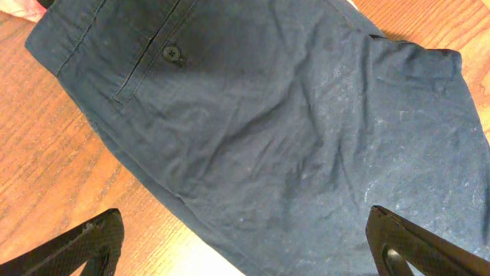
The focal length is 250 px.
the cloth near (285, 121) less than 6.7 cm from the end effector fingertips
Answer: No.
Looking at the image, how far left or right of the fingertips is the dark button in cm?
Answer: 7 to the left
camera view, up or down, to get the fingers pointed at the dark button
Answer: up
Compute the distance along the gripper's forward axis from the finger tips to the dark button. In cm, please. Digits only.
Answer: 17
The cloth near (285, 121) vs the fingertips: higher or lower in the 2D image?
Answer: Higher.
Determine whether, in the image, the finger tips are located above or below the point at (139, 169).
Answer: Below.
